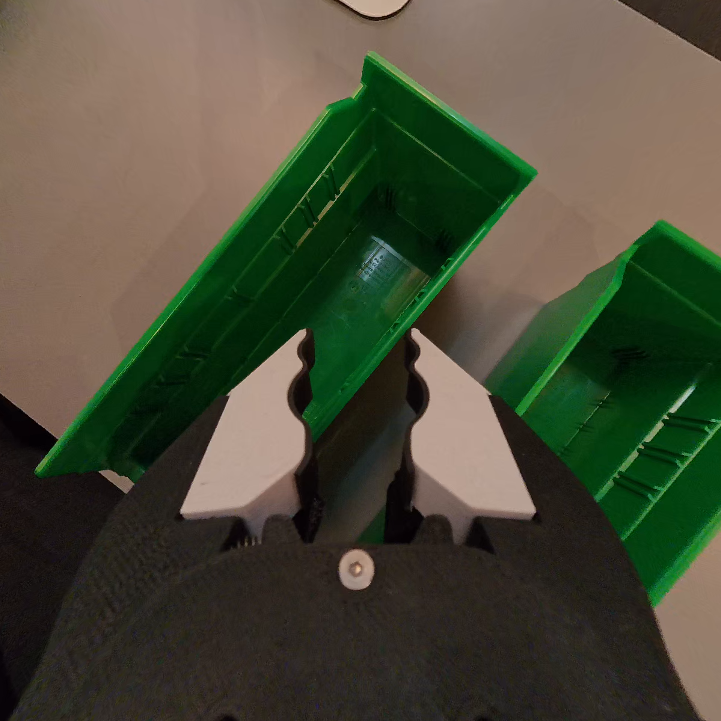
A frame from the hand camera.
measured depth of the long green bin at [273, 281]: 0.200 metres
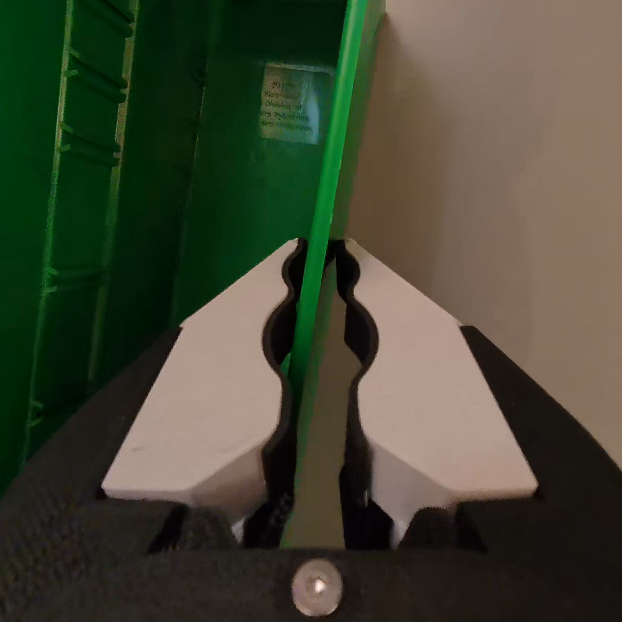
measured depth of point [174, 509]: 0.064 metres
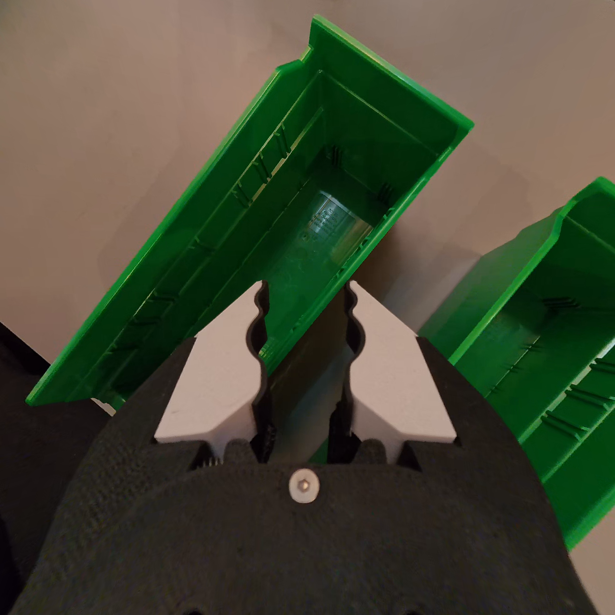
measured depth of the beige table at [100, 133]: 0.264 metres
